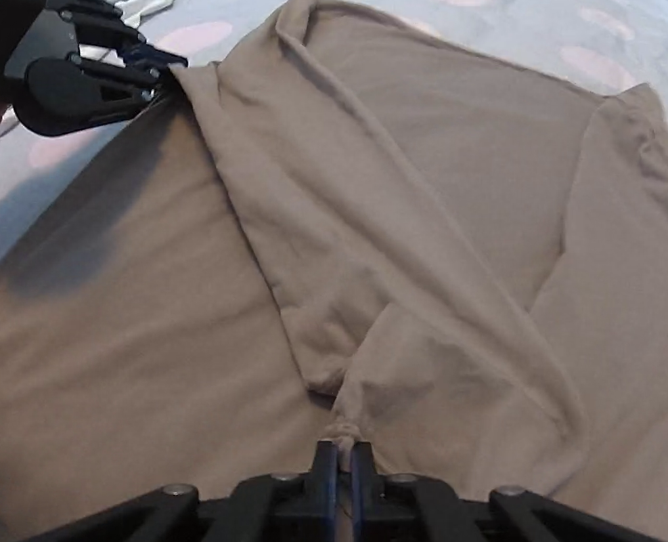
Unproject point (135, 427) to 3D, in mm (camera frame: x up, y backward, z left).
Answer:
(-59, -174, 78)

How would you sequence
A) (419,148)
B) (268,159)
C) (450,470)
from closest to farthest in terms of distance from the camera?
(450,470), (268,159), (419,148)

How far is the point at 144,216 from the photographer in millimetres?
247

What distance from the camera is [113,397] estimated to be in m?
0.184

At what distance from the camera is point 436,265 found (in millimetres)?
181

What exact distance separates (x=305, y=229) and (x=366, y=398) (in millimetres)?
77

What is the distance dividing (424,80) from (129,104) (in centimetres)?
20.1

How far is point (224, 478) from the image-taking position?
0.499 feet

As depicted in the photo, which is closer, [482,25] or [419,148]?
[419,148]

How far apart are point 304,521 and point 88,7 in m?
0.295

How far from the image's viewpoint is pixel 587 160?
0.893ft

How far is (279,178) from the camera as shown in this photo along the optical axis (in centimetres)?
22.7

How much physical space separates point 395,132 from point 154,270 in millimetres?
162

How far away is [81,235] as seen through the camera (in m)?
0.241

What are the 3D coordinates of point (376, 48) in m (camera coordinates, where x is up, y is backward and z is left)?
(0.176, -0.361, -0.031)

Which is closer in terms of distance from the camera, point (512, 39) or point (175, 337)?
point (175, 337)

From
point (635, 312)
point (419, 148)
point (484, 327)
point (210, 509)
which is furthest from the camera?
point (419, 148)

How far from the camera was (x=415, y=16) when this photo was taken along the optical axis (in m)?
0.414

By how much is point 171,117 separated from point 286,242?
0.151m

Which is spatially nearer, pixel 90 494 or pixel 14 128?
pixel 90 494

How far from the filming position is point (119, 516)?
0.070 m

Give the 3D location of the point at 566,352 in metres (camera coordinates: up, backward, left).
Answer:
(-0.031, -0.181, -0.093)

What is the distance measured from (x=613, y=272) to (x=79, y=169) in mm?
323
